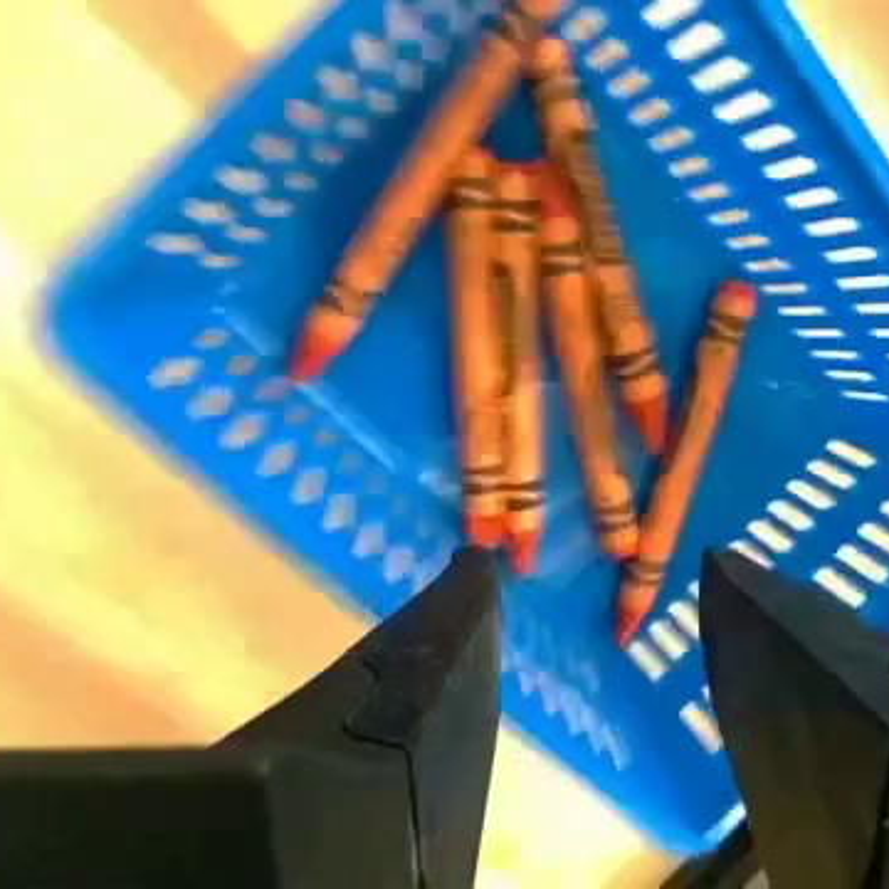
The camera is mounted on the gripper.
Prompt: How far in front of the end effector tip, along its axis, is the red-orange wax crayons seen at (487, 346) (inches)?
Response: 2.8 inches

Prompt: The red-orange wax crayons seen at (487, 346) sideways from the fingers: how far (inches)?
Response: left by 0.9 inches

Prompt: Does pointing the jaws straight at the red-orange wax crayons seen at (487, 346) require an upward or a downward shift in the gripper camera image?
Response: up

